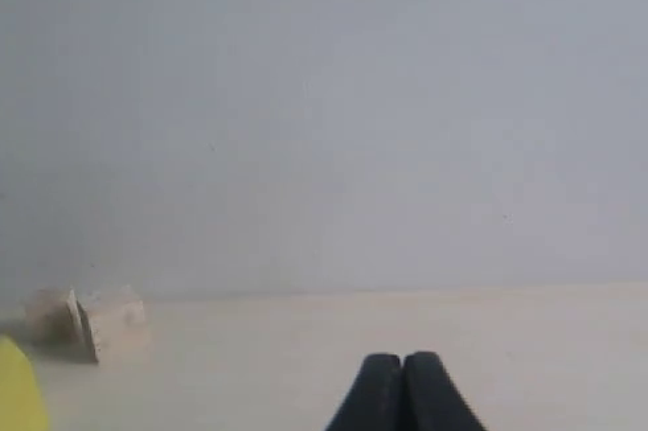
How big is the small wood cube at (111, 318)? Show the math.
Real size ≈ 6.2 cm
Opposite edges: (105, 291), (121, 354)
Apparent size = √((121 − 105)² + (354 − 291)²) = 65 px
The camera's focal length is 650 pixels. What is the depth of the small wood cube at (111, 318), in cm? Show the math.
Distance = focal length × real size / apparent size = 650 × 6.2 / 65 = 62.0 cm
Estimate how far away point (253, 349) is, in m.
0.614
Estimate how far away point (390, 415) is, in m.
0.092
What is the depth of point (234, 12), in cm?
62.8
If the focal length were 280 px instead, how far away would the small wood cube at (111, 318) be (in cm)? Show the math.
Distance = focal length × real size / apparent size = 280 × 6.2 / 65 = 26.7 cm
